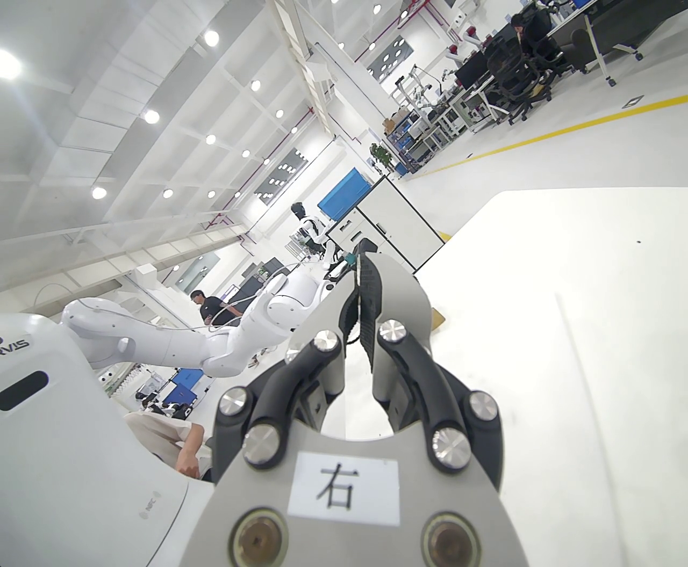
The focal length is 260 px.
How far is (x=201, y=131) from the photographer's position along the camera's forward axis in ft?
12.899

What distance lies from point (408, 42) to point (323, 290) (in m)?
6.806

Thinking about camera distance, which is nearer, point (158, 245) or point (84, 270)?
point (84, 270)

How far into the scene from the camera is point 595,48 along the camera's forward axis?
2.002m

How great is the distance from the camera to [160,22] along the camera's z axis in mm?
2336

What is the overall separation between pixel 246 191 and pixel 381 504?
6.429 m

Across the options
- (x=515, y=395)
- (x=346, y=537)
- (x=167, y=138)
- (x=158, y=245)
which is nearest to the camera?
(x=346, y=537)

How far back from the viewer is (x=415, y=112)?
16.696ft

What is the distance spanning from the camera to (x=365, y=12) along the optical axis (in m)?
4.500

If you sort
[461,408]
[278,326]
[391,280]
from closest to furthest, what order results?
[461,408] < [391,280] < [278,326]

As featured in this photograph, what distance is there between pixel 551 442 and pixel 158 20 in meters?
3.930

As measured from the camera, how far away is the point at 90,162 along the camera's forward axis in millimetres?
2840

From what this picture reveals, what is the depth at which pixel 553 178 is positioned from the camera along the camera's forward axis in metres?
1.833

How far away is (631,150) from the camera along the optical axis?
137.9cm

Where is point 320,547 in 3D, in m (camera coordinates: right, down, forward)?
(-0.005, 0.051, 0.043)

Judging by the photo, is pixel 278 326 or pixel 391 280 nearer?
pixel 391 280

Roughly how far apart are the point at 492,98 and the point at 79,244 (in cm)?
635.9

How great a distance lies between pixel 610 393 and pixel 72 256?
17.600ft

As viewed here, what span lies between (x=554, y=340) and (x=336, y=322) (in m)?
0.297

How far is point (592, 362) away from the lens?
0.756 ft

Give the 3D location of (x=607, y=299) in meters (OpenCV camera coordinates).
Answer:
(0.272, 0.033, 0.258)

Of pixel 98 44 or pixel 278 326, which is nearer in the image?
pixel 278 326

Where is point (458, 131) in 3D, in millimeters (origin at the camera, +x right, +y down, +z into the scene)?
(2155, -2658, 4979)
